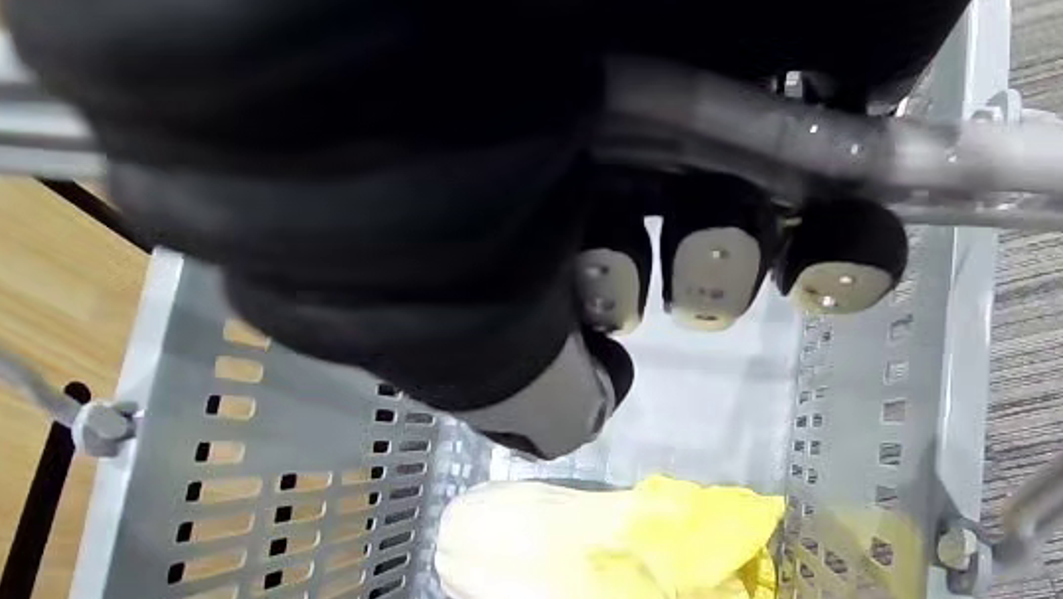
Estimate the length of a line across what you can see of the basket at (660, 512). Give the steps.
Physical size ≈ 28.9 cm
Edge pixels: (89, 512), (977, 512)
Size in the image = 977 - 89 = 888 px
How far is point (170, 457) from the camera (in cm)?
22.3
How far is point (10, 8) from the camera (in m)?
0.046
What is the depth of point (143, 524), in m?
0.216
